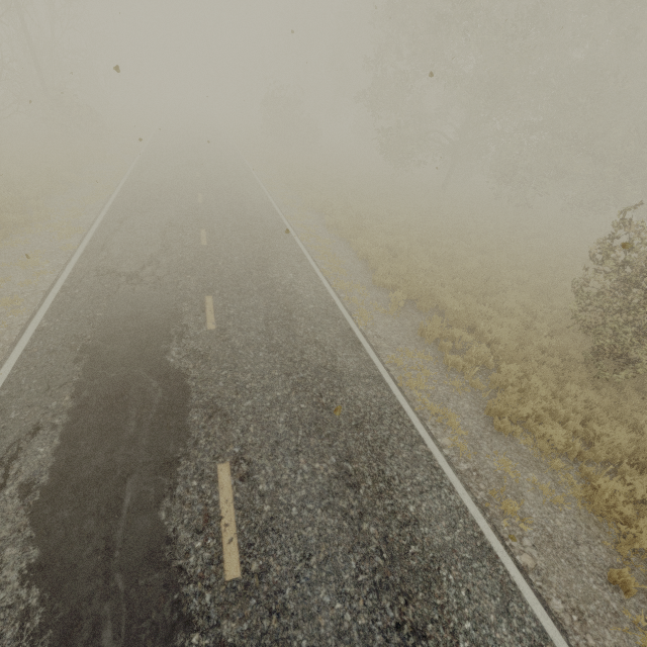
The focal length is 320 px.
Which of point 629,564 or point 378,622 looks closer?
point 378,622

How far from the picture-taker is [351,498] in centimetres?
483

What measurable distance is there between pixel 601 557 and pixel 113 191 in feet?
65.1

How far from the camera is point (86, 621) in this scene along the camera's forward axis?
3.39 m

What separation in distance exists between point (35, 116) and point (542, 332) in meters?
35.0

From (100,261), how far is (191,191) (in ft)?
27.1

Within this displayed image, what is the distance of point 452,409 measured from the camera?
22.8ft

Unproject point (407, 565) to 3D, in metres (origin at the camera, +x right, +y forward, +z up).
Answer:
(1.11, 4.24, -3.17)

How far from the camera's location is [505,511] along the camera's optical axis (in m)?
5.18

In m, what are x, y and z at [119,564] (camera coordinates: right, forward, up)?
(-2.39, 3.80, -2.83)

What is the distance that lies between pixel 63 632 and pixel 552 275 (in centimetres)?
1747

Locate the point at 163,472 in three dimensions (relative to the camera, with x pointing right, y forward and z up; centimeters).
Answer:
(-234, 473, -218)

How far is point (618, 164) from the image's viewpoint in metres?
19.7

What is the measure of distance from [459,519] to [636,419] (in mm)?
5898

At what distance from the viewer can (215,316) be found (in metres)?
7.99

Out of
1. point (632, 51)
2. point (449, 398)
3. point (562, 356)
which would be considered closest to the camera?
point (449, 398)

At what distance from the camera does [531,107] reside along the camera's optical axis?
853 inches

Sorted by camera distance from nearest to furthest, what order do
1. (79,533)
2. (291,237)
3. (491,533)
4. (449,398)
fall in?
(79,533), (491,533), (449,398), (291,237)

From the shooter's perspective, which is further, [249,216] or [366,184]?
[366,184]

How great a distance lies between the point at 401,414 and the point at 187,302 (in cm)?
589

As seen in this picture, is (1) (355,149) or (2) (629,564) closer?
(2) (629,564)

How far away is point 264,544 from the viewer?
4.17m
